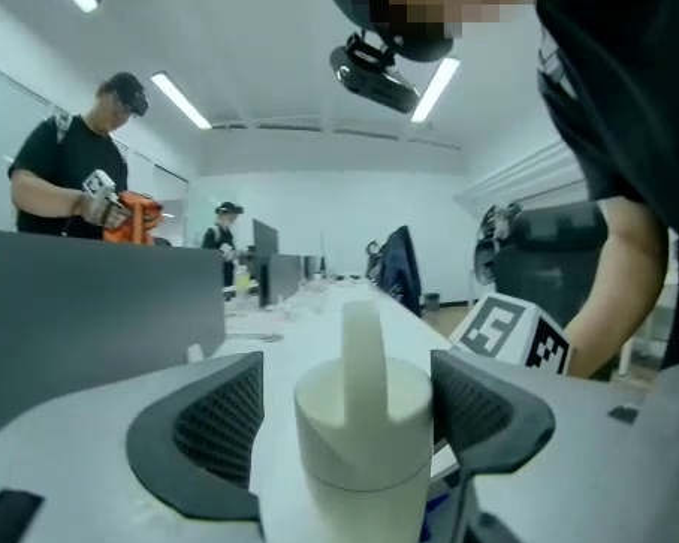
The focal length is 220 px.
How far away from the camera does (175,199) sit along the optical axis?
294.1 cm

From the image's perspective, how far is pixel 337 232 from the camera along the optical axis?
11.758 ft

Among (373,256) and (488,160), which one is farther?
(488,160)

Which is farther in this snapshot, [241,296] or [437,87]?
[437,87]

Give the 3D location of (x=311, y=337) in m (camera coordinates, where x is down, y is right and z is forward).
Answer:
(0.190, -0.080, 0.643)

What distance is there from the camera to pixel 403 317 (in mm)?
789

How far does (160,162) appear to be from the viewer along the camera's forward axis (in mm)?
2468

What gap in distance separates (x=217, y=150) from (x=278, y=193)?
1487 mm

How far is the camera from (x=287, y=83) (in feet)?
8.080

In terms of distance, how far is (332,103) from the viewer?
2890 millimetres

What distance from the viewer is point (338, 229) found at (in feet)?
11.761

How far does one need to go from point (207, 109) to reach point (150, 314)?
4.207 m

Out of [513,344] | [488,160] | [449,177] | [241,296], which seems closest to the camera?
[513,344]

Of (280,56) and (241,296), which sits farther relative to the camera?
(280,56)

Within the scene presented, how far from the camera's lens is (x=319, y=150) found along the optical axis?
3.559m

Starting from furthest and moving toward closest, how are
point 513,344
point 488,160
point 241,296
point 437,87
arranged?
point 488,160, point 437,87, point 241,296, point 513,344

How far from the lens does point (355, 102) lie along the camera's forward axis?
9.313 feet

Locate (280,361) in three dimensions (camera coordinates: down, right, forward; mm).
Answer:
(202, -132, 488)

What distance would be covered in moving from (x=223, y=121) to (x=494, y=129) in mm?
4608

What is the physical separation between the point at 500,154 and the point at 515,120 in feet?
1.896

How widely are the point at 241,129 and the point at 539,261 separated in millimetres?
4566

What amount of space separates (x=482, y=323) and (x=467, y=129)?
14.766 feet

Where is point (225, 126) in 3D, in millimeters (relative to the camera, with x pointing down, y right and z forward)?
(-2578, -2111, 3358)
